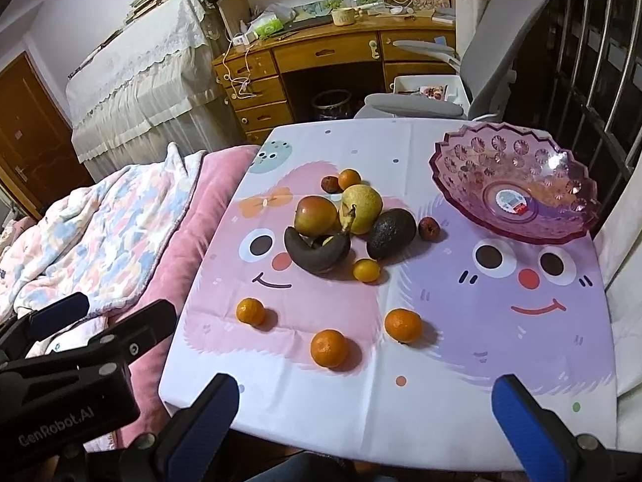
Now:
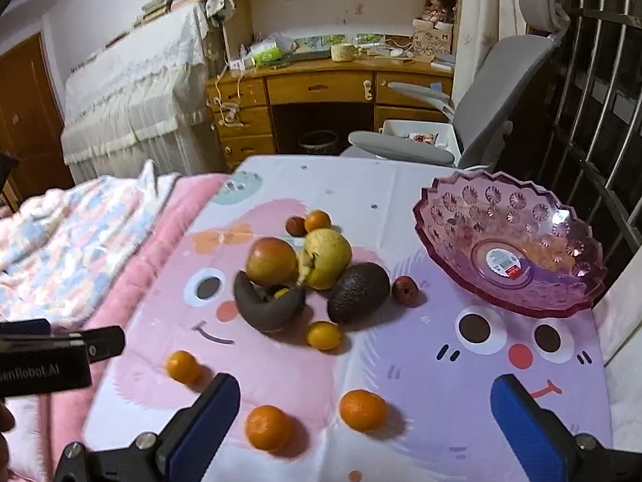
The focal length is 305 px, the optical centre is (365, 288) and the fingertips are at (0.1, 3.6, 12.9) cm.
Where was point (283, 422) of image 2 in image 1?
[341, 341]
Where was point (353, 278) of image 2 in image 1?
[386, 222]
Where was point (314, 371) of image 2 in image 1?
[361, 300]
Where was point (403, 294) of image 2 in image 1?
[428, 232]
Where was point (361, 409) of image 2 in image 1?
[402, 322]
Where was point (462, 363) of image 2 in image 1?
[480, 285]
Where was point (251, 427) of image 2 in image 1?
[315, 348]
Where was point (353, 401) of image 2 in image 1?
[395, 317]
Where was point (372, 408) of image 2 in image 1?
[410, 322]
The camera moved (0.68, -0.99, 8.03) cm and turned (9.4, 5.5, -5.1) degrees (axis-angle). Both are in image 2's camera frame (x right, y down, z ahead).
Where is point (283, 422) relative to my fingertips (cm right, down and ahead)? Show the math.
In image 1: (341, 341)
Lens distortion: too large to triangulate
Depth ≈ 25.8 cm
Right of the camera ≈ -7.7 cm
Down from the camera ≈ 12.6 cm
Offset = (right, down, depth) − fingertips = (-7.7, 12.6, 25.8) − (0.1, 3.6, 12.9) = (-7.8, 9.0, 12.9) cm
Between the fingers? no
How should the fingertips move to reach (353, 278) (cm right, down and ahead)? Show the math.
In image 1: (386, 222)
Lens distortion: small
With the camera's turn undone = (386, 222) rotated by (-9.4, -5.5, 5.1) degrees = (360, 274)
Parallax in x = 360 − 353 = 7 px, too small to triangulate
Depth ≈ 33.3 cm
Right of the camera = (x − centre x) × depth / focal length = (353 − 365) × 33.3 / 305 = -1.3 cm
Down from the camera = (y − centre y) × depth / focal length = (278 − 288) × 33.3 / 305 = -1.1 cm
Offset = (right, down, depth) − fingertips = (-1.3, -1.1, 33.3) − (0.1, 3.6, 12.9) = (-1.4, -4.7, 20.4) cm
Between the fingers? no
